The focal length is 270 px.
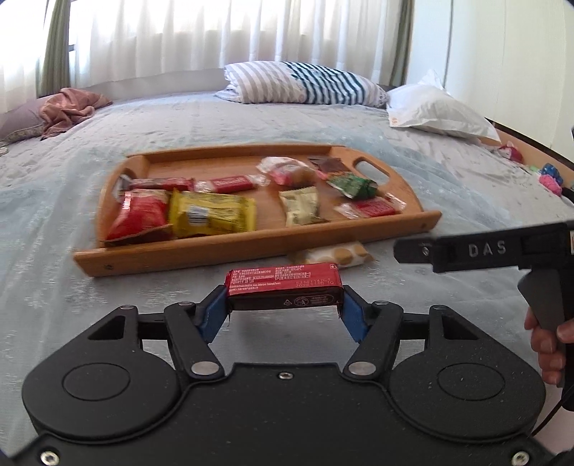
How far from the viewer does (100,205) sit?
8.34 inches

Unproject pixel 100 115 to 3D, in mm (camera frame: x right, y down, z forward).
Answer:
(-766, -458, 851)

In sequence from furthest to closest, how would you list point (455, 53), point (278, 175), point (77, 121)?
point (455, 53)
point (77, 121)
point (278, 175)

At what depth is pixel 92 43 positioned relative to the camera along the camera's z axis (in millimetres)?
987

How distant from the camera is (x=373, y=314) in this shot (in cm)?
10.0

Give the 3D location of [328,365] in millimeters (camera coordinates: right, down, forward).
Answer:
(11, 36, 62)

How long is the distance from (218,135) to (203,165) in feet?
0.601

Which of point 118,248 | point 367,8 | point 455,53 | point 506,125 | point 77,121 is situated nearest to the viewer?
point 118,248

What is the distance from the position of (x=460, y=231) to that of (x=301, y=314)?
0.817 ft

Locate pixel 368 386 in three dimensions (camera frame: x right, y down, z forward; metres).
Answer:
(0.020, 0.038, 0.053)

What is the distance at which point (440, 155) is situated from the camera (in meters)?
0.614

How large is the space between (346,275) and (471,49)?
5.213 feet

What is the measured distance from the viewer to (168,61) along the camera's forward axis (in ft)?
4.109

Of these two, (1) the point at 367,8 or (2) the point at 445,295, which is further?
(1) the point at 367,8

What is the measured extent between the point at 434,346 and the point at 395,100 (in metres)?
1.566

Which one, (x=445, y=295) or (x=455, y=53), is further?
(x=455, y=53)

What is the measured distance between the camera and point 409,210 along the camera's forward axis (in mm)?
294

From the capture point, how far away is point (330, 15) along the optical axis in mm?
1350

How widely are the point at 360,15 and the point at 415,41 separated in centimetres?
41.8

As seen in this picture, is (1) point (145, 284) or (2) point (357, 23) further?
(2) point (357, 23)

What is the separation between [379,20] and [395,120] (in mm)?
1157

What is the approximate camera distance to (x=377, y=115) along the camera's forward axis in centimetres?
113.0

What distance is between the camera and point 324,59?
1520mm
